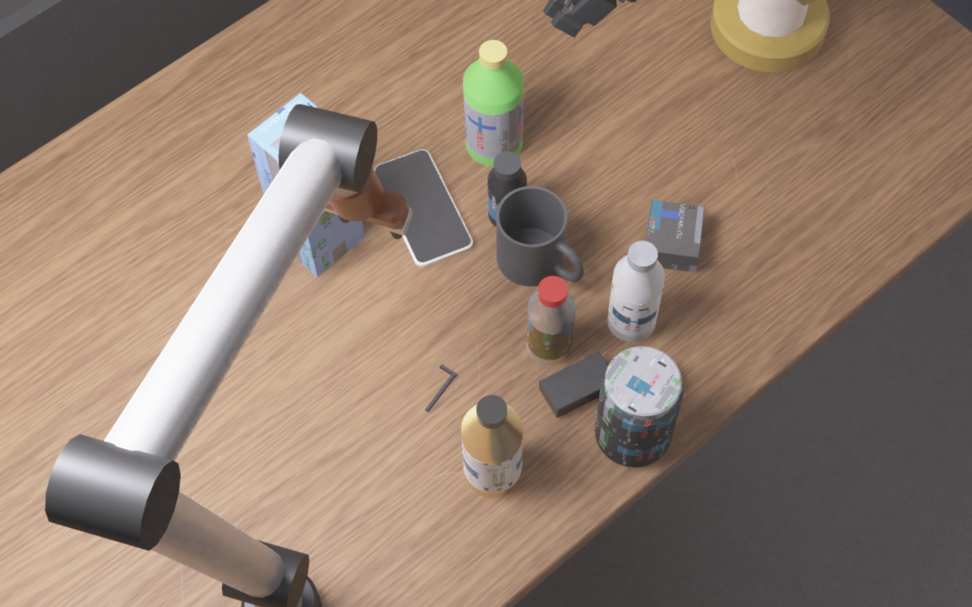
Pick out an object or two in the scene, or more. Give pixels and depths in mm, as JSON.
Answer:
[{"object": "phone", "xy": [430, 208], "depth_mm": 1668}, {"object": "bottle", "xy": [492, 448], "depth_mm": 1406}]

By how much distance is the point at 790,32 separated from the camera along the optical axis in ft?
5.722

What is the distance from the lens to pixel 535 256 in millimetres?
1568

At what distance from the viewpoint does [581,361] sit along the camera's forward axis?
156.0cm

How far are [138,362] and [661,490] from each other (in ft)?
3.737

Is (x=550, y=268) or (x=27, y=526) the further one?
(x=550, y=268)

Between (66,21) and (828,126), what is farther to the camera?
(828,126)

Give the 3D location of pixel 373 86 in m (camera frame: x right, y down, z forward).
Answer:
(-0.137, -0.264, 1.760)

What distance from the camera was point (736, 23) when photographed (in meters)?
1.754

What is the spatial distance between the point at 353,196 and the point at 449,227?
42.7cm

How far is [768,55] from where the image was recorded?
1.734 meters

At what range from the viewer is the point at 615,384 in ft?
4.664

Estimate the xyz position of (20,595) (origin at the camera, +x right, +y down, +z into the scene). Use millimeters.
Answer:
(-472, 296, 1469)

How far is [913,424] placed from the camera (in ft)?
8.268

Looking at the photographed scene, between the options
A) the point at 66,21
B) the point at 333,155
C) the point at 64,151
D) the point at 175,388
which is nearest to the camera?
the point at 175,388

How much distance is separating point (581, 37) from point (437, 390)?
506mm

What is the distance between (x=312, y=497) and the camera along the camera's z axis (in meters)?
1.514

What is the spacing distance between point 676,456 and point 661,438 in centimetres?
7.6
